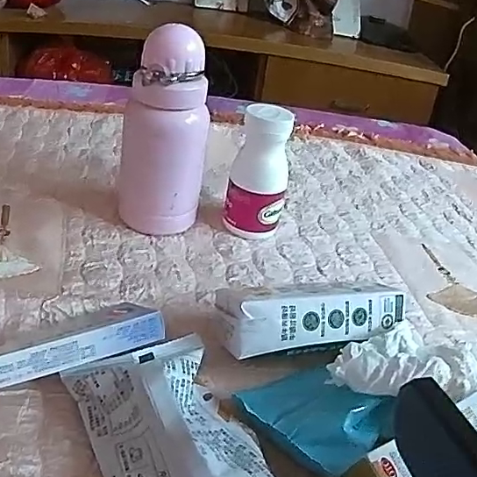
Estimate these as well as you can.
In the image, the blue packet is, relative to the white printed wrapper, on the right.
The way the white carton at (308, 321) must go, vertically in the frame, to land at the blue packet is down.
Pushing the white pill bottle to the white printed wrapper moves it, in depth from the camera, closer
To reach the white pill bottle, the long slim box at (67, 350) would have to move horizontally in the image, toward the right.
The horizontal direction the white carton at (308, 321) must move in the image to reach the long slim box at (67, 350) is left.
